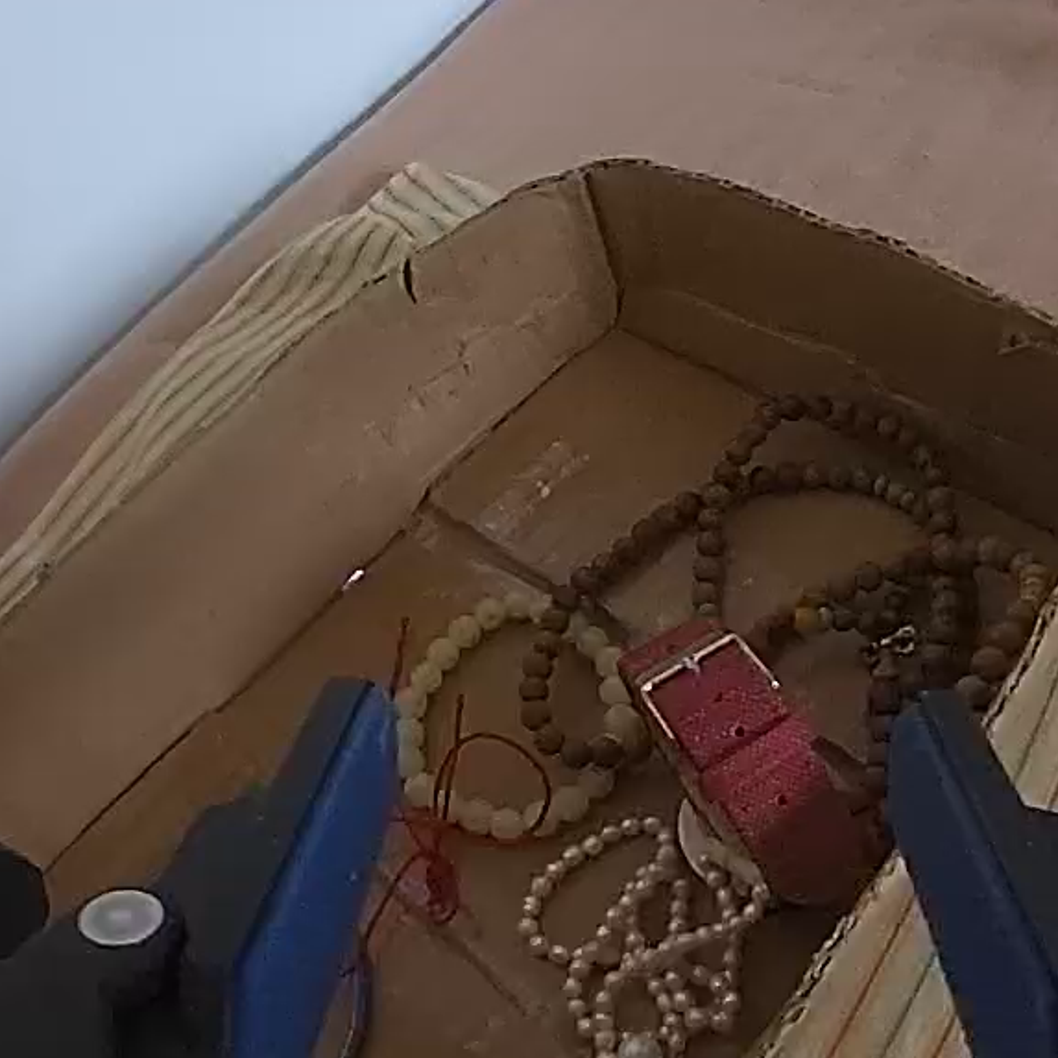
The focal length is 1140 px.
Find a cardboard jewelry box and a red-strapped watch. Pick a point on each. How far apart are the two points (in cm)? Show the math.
Cardboard jewelry box: at (551, 366), depth: about 32.1 cm
Red-strapped watch: at (746, 757), depth: about 17.8 cm
Gap across the image: about 8.0 cm
Depth gap = 32.1 - 17.8 = 14.3 cm
Straight-line distance = sqrt(gap across the image^2 + depth gap^2) = sqrt(8.0^2 + 14.3^2) = 16.4 cm
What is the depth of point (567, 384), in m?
0.319
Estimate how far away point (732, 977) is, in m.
0.199
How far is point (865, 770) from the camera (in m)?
0.224
